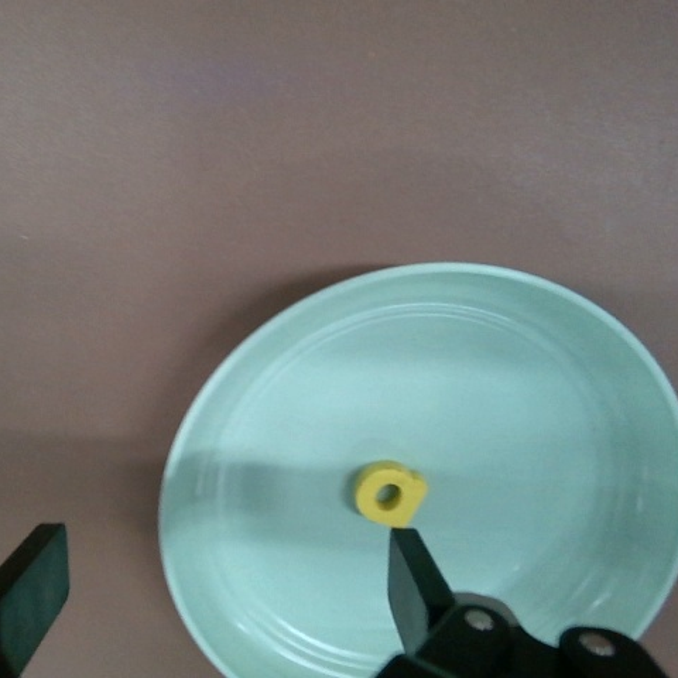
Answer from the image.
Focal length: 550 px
(1) What is the fingertip distance to the green plate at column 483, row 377? Use a full sentence.
Solution: The gap from the gripper tips to the green plate is around 11.4 cm.
